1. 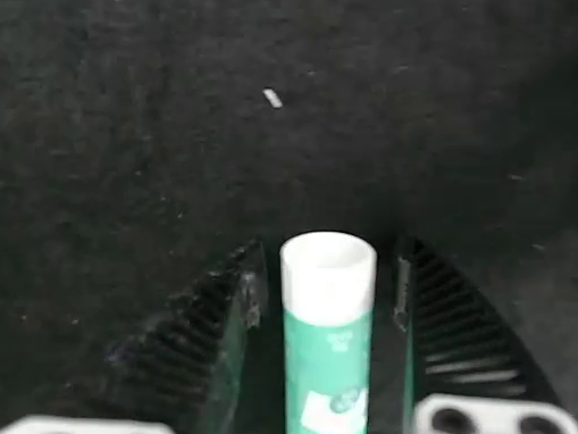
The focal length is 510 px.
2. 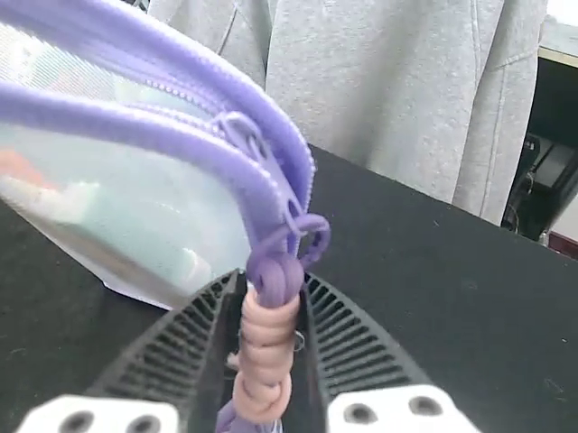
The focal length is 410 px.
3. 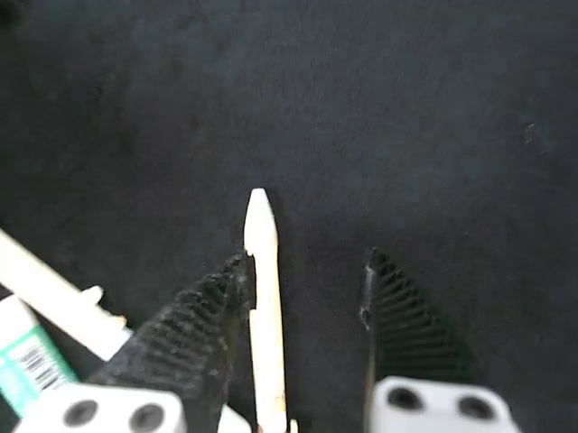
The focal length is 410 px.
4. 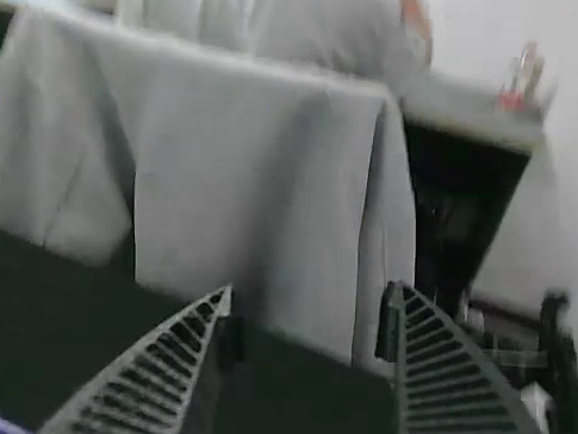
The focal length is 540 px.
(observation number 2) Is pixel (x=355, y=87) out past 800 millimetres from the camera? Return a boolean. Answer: False
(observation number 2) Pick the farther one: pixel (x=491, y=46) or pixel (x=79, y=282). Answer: Pixel (x=491, y=46)
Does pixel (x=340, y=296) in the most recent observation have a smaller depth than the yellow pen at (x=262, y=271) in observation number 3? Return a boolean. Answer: False
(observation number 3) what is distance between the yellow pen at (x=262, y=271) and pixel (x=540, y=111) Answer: Approximately 116 millimetres
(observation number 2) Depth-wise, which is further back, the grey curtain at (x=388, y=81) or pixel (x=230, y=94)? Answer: The grey curtain at (x=388, y=81)
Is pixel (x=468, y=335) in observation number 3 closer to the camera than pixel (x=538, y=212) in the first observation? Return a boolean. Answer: False
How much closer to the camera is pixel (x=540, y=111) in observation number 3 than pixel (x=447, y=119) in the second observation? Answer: 340 millimetres
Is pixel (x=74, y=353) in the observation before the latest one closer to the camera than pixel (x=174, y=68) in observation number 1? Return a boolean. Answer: False
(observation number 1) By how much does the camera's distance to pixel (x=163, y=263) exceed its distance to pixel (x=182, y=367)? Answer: Approximately 28 millimetres
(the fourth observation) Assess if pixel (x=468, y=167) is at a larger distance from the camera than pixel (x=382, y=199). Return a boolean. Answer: True
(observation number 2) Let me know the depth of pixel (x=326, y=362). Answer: Approximately 90 millimetres
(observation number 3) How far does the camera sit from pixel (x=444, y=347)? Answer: Approximately 90 millimetres
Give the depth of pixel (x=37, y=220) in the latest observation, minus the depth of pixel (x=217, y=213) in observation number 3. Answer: 457 millimetres
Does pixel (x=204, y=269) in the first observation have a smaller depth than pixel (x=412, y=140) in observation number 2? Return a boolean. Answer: True
